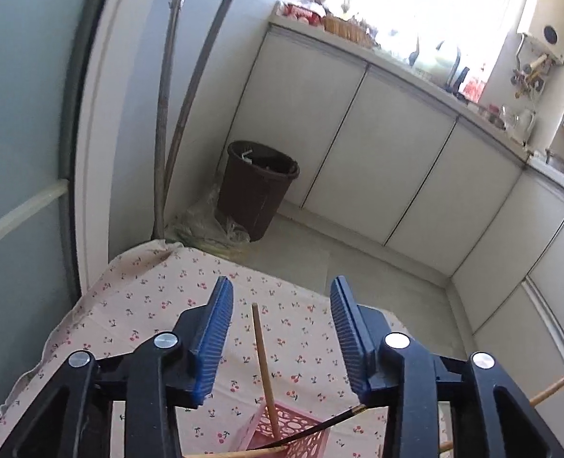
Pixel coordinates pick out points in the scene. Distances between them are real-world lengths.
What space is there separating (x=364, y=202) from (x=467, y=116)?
1.853ft

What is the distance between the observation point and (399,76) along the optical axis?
3.038 feet

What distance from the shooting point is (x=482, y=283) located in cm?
102.7

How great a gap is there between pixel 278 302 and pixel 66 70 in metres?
0.470

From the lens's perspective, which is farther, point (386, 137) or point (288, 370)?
point (386, 137)

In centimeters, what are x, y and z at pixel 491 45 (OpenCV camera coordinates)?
(123.8, -105.2, 116.2)

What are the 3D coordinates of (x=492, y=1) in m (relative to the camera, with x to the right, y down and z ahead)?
(1.261, -1.325, 1.015)

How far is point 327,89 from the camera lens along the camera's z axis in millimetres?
1007

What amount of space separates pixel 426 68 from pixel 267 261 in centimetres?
124.6

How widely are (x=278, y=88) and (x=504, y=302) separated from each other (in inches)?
46.71

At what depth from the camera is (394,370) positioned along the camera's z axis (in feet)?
0.231

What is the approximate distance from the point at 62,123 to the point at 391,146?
107.6 centimetres

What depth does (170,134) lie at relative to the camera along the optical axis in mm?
687

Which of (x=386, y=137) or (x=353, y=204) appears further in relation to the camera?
(x=353, y=204)

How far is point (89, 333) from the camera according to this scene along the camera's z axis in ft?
1.068

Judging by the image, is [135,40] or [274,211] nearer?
[135,40]

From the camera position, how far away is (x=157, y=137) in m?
0.470

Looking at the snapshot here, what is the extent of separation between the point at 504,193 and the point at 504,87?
0.773 metres

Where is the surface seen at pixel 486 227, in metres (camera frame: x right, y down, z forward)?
(0.930, 0.006, 1.119)

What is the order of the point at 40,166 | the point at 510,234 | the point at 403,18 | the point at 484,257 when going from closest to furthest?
1. the point at 40,166
2. the point at 510,234
3. the point at 484,257
4. the point at 403,18

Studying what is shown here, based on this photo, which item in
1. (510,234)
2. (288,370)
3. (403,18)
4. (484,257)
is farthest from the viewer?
(403,18)

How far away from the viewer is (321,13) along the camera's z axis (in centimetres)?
98.8

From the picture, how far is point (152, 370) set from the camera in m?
0.063
